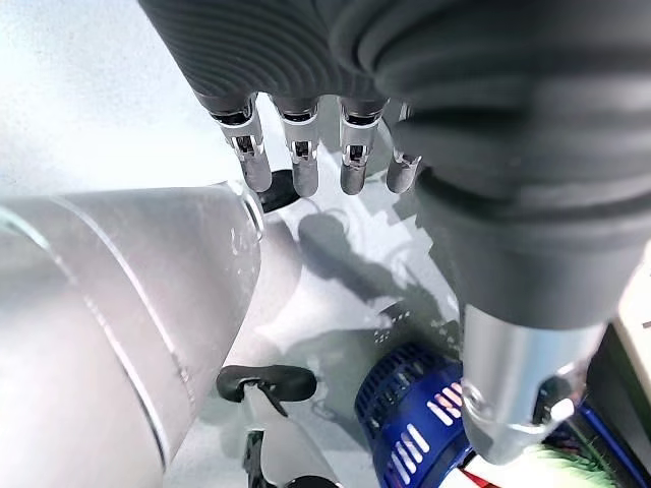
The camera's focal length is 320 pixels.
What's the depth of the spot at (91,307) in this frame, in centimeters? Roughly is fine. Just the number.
9
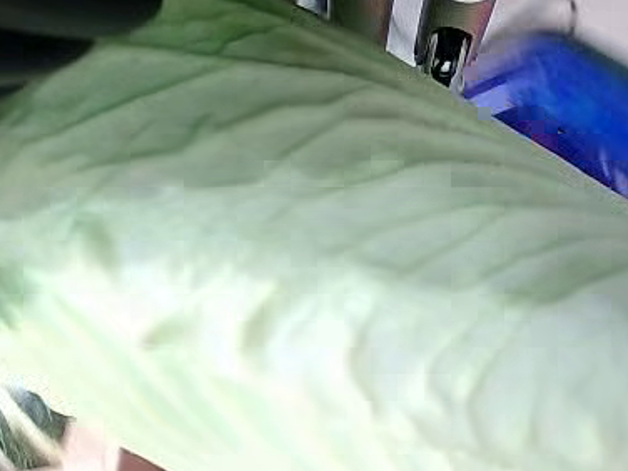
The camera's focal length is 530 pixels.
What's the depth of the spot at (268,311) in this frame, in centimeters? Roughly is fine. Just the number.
8
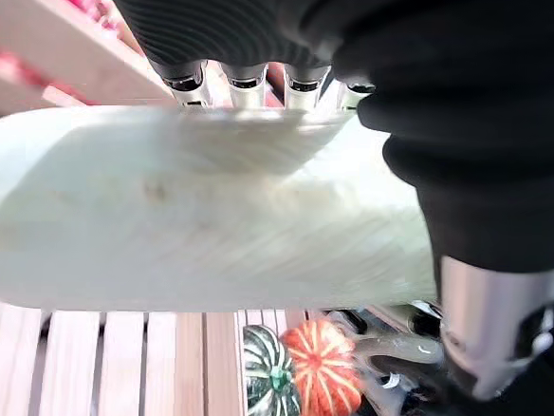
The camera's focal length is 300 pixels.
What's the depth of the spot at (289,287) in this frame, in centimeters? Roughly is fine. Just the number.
11
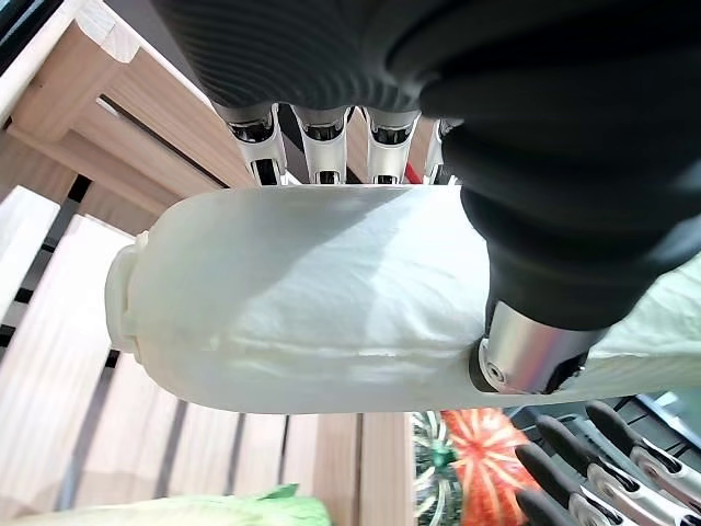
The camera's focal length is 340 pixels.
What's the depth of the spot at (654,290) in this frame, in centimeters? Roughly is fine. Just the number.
13
